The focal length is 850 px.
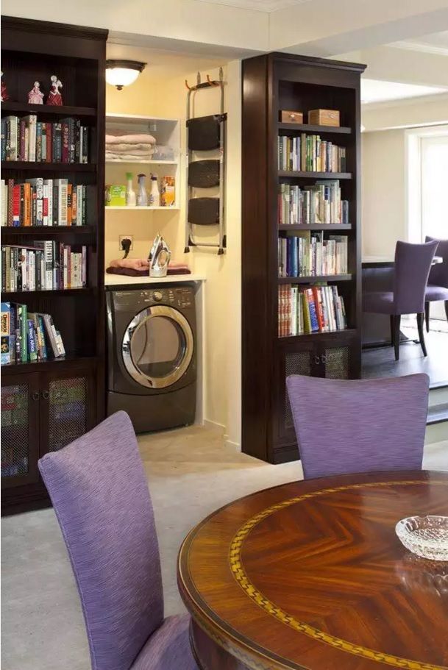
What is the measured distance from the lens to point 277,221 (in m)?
4.82

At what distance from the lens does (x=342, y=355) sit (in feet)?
17.2

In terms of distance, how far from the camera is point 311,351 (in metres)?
5.06

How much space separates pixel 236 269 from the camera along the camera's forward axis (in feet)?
16.6

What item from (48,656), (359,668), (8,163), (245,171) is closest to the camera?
(359,668)

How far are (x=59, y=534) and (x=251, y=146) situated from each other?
94.2 inches

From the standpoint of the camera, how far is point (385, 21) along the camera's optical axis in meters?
4.06

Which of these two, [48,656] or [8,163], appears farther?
[8,163]

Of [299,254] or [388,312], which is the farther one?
[388,312]

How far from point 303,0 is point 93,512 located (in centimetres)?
343

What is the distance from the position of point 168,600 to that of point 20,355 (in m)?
1.54

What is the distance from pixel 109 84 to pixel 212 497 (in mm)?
3050

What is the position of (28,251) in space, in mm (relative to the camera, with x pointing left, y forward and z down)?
(954, 4160, -405)

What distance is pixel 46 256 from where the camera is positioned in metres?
4.19

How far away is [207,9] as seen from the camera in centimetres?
443

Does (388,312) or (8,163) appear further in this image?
(388,312)

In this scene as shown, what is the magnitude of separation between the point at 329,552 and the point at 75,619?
5.26ft

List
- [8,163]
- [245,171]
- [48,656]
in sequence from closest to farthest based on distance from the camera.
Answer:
[48,656]
[8,163]
[245,171]

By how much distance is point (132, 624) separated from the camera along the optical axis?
186 centimetres

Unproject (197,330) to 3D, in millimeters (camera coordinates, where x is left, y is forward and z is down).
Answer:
(178, 5723, -30)

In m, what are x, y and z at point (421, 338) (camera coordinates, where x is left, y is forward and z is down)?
(-1.71, 7.40, 0.03)

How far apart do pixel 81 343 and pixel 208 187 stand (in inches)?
58.2

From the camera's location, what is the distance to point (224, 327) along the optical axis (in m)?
5.49
